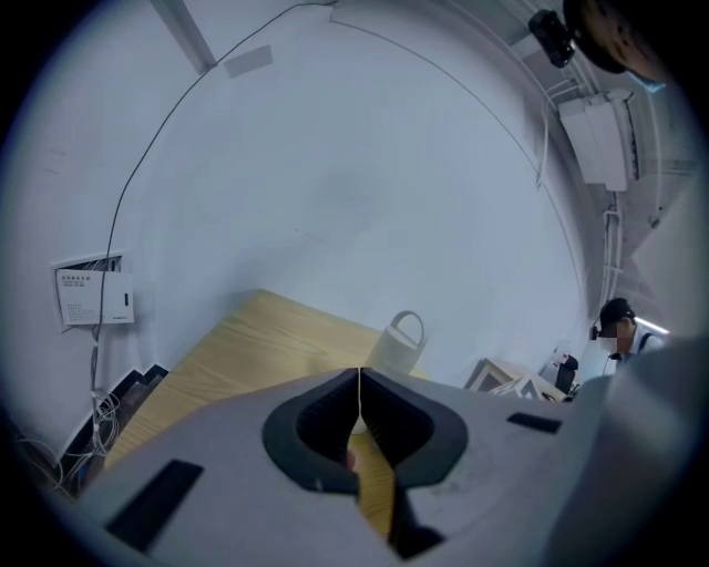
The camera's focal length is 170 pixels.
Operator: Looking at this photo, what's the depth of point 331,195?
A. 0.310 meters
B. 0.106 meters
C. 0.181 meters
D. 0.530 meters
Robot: D.
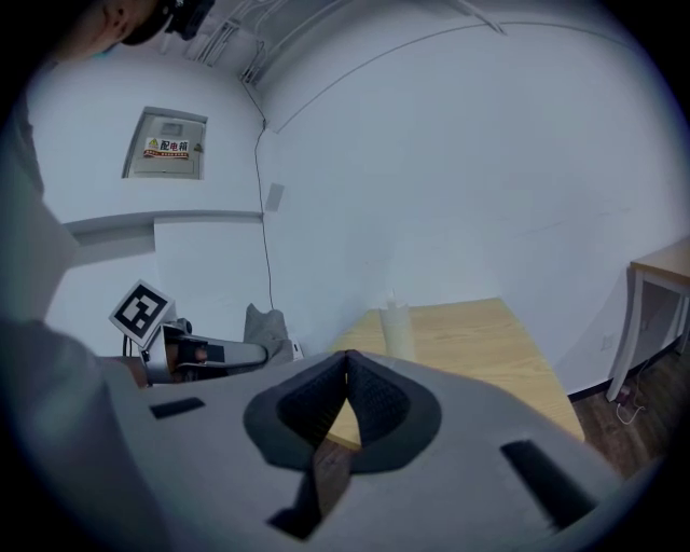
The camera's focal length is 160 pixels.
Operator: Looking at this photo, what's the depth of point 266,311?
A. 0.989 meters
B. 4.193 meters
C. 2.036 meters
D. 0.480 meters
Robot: A.
